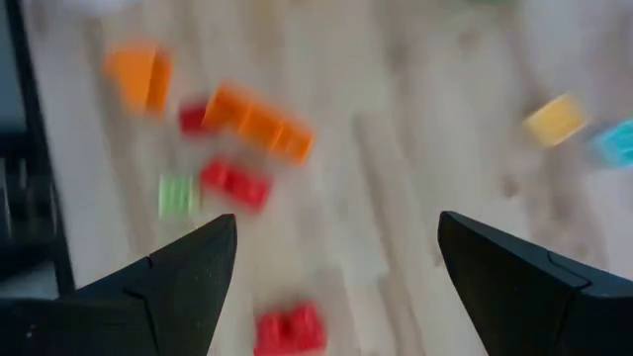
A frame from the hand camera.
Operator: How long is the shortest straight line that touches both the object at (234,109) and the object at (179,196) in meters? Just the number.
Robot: 0.049
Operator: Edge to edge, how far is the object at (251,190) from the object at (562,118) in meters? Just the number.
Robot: 0.228
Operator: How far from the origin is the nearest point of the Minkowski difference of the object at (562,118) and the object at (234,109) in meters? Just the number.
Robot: 0.184
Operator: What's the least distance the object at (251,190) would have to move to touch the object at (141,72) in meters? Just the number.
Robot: 0.083
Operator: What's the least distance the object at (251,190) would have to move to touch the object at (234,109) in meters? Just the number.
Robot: 0.023
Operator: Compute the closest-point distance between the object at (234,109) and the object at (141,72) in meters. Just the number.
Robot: 0.055
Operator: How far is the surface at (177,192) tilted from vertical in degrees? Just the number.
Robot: 85
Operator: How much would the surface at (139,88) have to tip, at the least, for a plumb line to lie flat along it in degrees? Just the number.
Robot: 87
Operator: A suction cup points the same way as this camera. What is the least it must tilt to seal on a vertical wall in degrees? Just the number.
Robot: 84
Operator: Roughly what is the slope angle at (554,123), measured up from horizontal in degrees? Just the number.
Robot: 2
